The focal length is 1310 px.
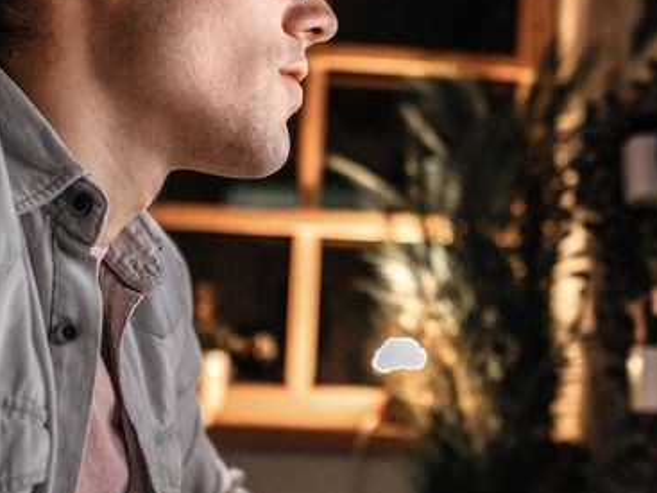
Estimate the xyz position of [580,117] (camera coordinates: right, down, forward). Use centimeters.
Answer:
(66, -34, 338)

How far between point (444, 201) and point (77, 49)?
2.16m

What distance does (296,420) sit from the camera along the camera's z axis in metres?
3.86

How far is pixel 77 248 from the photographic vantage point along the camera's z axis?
3.41 ft

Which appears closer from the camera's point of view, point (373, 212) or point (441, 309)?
point (441, 309)

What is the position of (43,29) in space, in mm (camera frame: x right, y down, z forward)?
(-245, -188, 1135)

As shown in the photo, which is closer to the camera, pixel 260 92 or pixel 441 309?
pixel 260 92

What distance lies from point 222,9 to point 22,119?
0.22 meters

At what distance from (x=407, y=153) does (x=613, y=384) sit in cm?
100

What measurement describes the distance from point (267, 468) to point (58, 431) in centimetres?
260

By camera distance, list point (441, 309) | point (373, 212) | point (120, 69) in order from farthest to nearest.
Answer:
point (373, 212), point (441, 309), point (120, 69)

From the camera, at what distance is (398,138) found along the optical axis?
4.04 m

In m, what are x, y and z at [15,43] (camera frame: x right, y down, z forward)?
(-0.27, -0.18, 1.14)

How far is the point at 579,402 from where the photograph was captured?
3.59 metres

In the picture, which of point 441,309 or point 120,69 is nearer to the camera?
point 120,69

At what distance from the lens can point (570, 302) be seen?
3471 mm

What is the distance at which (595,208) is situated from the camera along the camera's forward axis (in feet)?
8.98

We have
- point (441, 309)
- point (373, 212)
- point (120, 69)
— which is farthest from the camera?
point (373, 212)

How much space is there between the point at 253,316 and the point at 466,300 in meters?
0.99

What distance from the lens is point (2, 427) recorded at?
0.89 m

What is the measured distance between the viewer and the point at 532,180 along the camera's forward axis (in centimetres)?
325

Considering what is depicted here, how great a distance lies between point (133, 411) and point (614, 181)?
1.72 m

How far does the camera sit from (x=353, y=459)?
3559 mm
